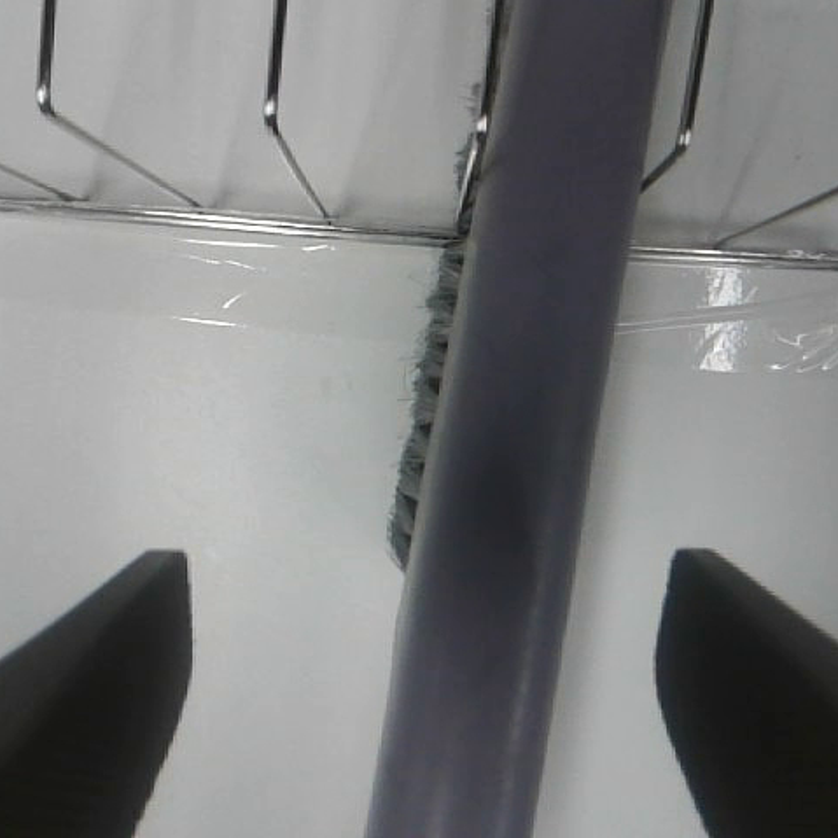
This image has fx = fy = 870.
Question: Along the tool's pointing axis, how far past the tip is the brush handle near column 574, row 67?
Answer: ~7.3 cm

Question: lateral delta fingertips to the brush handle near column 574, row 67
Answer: 2.9 cm to the right

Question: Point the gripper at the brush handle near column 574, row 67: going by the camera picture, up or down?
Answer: up

